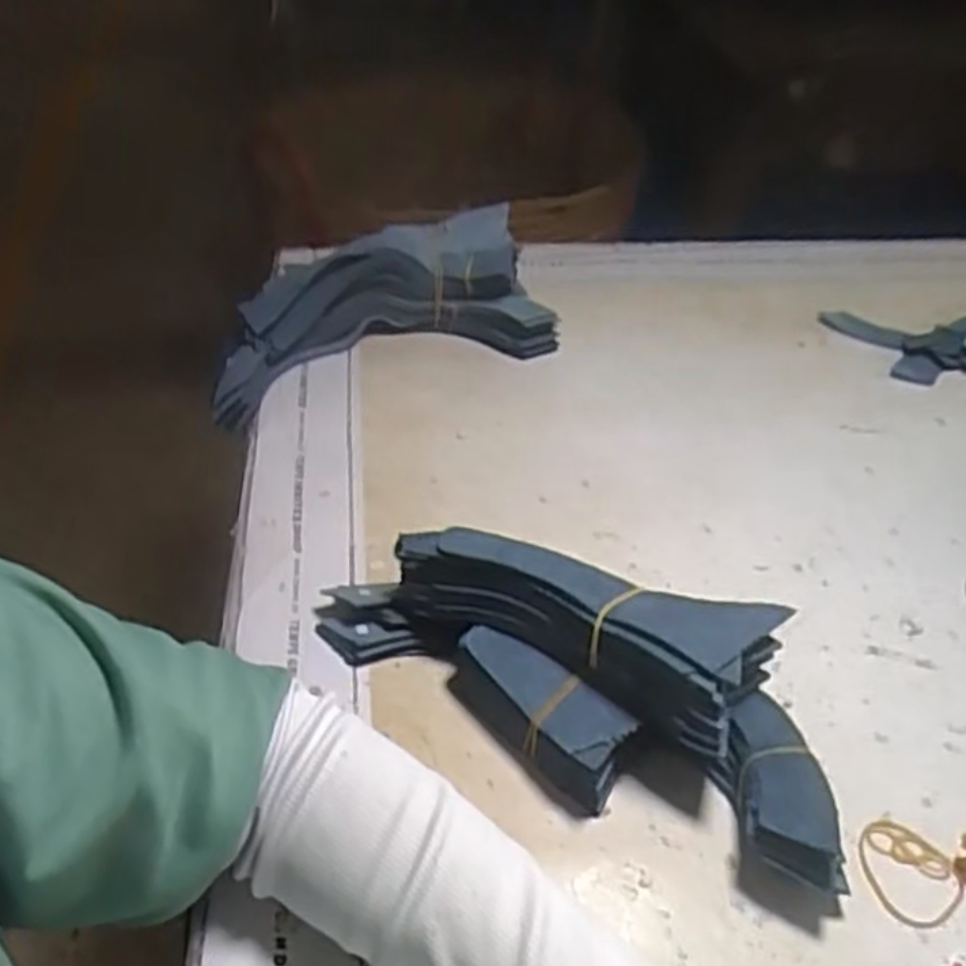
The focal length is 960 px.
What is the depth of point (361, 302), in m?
0.623
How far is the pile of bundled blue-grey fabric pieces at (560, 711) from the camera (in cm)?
42.7
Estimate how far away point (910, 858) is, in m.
0.389
